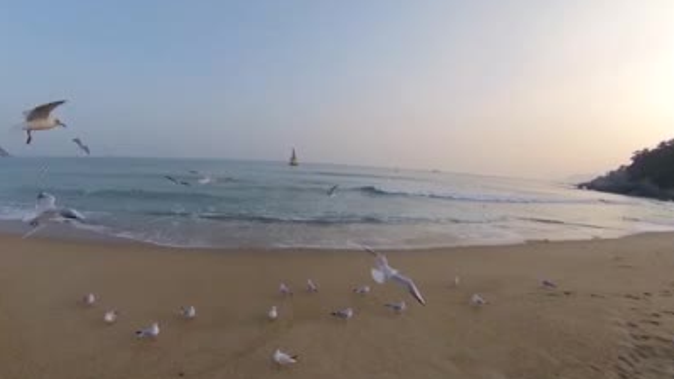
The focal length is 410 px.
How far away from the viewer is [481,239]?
53.4ft

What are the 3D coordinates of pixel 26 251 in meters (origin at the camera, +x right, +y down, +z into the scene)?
(-8.33, 1.67, 10.21)

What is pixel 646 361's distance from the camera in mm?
6077

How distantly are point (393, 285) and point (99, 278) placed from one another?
6.35 m

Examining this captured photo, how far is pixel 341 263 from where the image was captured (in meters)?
11.0

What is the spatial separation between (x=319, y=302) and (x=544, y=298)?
4.54m

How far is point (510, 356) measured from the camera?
601 cm

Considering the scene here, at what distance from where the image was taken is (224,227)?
15.6 meters

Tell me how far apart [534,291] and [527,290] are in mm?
140

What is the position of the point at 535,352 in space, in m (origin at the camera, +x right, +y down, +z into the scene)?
(2.71, 2.28, 6.18)

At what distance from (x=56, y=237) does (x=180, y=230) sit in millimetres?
3880

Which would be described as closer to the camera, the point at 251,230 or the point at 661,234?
the point at 251,230

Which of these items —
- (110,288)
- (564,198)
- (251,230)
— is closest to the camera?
(110,288)

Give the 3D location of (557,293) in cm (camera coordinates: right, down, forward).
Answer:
(452, 217, 926)

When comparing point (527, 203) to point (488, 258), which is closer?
point (488, 258)

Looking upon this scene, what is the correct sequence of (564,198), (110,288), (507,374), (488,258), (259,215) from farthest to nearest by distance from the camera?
(564,198)
(259,215)
(488,258)
(110,288)
(507,374)

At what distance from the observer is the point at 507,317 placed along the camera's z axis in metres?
7.62

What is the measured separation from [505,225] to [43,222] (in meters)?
19.8

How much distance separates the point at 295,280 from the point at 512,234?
12166 mm

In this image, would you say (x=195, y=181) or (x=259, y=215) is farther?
(x=195, y=181)

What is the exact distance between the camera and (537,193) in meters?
57.7

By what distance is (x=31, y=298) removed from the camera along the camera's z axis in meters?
7.01

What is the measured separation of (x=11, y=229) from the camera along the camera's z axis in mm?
13060
